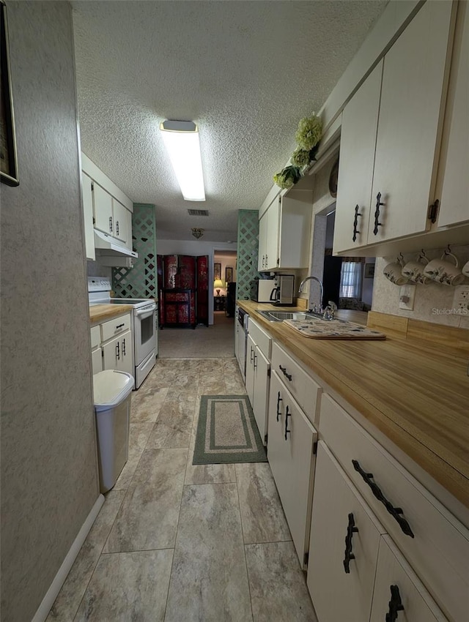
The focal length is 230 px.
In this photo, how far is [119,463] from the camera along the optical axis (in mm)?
1351

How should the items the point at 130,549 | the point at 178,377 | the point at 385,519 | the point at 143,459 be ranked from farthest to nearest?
the point at 178,377 > the point at 143,459 > the point at 130,549 > the point at 385,519

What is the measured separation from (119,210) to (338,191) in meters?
2.65

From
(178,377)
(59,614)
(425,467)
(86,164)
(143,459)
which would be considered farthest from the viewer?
(178,377)

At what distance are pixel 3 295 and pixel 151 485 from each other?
128 cm

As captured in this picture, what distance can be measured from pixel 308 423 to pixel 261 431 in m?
0.87

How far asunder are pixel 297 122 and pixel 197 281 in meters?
4.52

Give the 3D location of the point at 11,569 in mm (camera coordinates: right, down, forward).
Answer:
(-648, 752, 655)

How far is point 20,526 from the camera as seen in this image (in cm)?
68

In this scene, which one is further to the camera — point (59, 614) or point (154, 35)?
point (154, 35)

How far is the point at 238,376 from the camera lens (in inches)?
113

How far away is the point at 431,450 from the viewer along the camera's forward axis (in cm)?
38

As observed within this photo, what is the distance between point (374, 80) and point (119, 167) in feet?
7.35

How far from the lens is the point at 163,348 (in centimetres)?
403

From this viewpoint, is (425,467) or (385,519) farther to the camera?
(385,519)

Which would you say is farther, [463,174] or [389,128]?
[389,128]

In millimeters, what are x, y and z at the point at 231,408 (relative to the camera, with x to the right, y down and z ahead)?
(-31, 921, 2125)

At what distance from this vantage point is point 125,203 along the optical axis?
3014 mm

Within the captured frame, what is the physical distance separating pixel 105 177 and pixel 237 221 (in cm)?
228

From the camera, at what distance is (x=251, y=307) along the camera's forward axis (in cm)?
245

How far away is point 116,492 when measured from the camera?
4.20 ft

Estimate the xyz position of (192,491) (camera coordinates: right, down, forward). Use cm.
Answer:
(-24, 103, 128)

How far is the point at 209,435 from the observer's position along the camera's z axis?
177 cm
